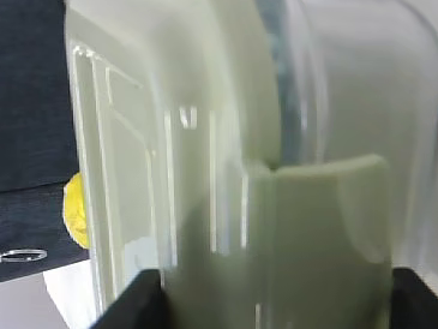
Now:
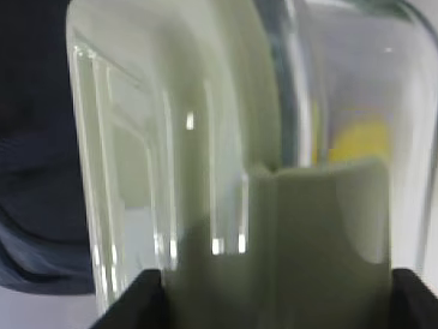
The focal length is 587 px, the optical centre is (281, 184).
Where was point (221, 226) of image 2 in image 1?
moved
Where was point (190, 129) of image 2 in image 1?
moved
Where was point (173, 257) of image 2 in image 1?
moved
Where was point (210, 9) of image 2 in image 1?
moved
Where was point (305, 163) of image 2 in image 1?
moved
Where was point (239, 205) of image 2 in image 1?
moved
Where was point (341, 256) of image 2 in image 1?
moved
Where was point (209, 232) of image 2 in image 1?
moved
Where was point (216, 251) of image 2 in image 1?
moved
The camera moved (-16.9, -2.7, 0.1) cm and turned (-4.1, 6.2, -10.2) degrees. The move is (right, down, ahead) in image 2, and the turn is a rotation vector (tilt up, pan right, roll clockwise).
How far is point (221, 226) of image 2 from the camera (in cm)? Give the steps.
Match in image 1: it moved, so can't triangulate
Depth ≈ 9.6 cm
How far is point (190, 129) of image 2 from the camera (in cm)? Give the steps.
Match in image 1: it moved, so can't triangulate
Depth ≈ 9.5 cm
